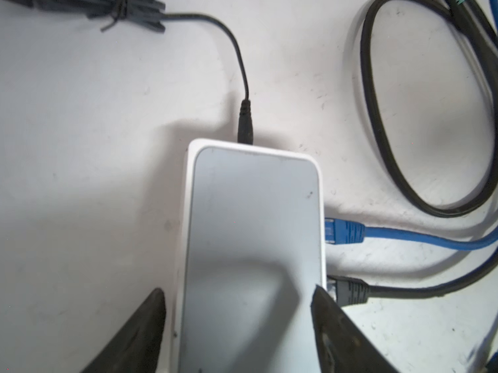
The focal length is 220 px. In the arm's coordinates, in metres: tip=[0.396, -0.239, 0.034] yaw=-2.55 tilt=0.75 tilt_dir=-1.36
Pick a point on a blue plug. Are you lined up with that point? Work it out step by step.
Blue plug: at (343, 233)
Where the gripper would land if lowered straight down: (234, 298)
Offset right in the image ≈ 0.065 m
Offset up in the image ≈ 0.024 m
Image right, in the arm's axes = (cos(yaw), sin(yaw)) = (cos(-2.55), sin(-2.55)) = (-0.830, -0.558)
Image up, in the arm's axes = (-sin(yaw), cos(yaw)) = (0.558, -0.830)
Move = offset right × image right + offset up × image up = 0.065 × (-0.830, -0.558) + 0.024 × (0.558, -0.830) = (-0.041, -0.056) m
Target = tip + move = (0.396, -0.239) + (-0.041, -0.056) = (0.355, -0.295) m
Distance to move = √((-0.041)² + (-0.056)²) = 0.069 m
Lined up (within 0.02 m)? 0.069 ≥ 0.02, so no
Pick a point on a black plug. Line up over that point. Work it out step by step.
Black plug: at (350, 290)
Where the gripper would land if lowered straight down: (234, 298)
Offset right in the image ≈ 0.066 m
Offset up in the image ≈ -0.004 m
Image right, in the arm's axes = (cos(yaw), sin(yaw)) = (cos(-2.55), sin(-2.55)) = (-0.830, -0.558)
Image up, in the arm's axes = (-sin(yaw), cos(yaw)) = (0.558, -0.830)
Move = offset right × image right + offset up × image up = 0.066 × (-0.830, -0.558) + (-0.004) × (0.558, -0.830) = (-0.057, -0.034) m
Target = tip + move = (0.396, -0.239) + (-0.057, -0.034) = (0.339, -0.273) m
Distance to move = √((-0.057)² + (-0.034)²) = 0.066 m
Lined up already (within 0.02 m)? 0.066 ≥ 0.02, so no
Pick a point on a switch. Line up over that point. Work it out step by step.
Switch: at (250, 233)
Where the gripper would land if lowered straight down: (234, 298)
Offset right in the image ≈ 0.006 m
Offset up in the image ≈ 0.025 m
Image right, in the arm's axes = (cos(yaw), sin(yaw)) = (cos(-2.55), sin(-2.55)) = (-0.830, -0.558)
Image up, in the arm's axes = (-sin(yaw), cos(yaw)) = (0.558, -0.830)
Move = offset right × image right + offset up × image up = 0.006 × (-0.830, -0.558) + 0.025 × (0.558, -0.830) = (0.009, -0.024) m
Target = tip + move = (0.396, -0.239) + (0.009, -0.024) = (0.405, -0.263) m
Distance to move = √(0.009² + (-0.024)²) = 0.026 m
Lined up already (within 0.02 m)? 0.026 ≥ 0.02, so no
